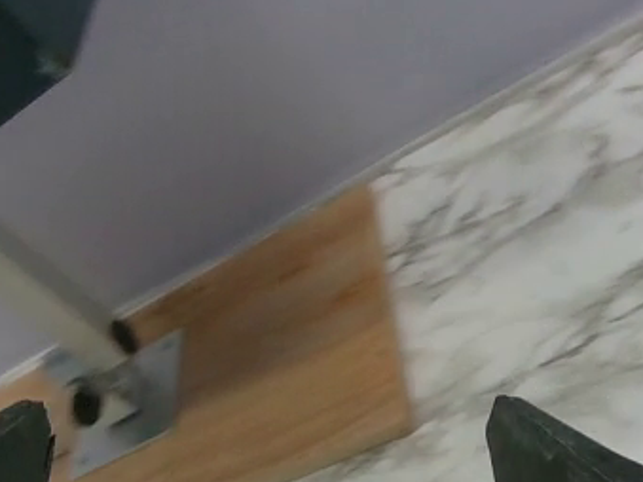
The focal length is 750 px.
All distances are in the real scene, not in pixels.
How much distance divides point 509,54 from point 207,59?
21.7 cm

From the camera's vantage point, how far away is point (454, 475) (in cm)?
36.7

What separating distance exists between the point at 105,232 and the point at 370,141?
0.237m

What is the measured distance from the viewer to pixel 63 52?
0.203 m

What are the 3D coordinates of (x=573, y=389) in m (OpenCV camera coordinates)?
(0.124, 0.073, 0.363)

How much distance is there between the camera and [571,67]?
1.764ft

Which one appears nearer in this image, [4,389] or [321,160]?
[321,160]

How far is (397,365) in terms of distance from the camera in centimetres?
42.2

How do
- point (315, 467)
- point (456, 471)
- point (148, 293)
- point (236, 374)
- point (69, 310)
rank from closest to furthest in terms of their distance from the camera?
point (456, 471) < point (315, 467) < point (69, 310) < point (236, 374) < point (148, 293)

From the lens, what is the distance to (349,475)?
0.404 metres

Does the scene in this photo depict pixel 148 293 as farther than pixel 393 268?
Yes

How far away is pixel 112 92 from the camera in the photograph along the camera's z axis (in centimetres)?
55.4

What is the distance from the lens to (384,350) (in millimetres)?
437

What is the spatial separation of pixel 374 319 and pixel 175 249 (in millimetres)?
253

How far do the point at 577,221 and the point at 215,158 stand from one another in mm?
286

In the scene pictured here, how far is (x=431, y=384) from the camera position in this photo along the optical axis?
41.6cm

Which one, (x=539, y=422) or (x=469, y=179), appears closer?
(x=539, y=422)

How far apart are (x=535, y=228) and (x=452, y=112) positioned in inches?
6.25

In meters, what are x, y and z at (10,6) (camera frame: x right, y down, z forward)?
(-0.078, -0.058, 0.191)

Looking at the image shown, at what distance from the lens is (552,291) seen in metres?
0.413

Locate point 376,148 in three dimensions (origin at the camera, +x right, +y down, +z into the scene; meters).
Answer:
(0.043, -0.071, 0.596)

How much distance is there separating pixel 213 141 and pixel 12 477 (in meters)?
0.477

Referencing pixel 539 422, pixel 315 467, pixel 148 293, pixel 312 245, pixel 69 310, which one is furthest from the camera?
pixel 148 293
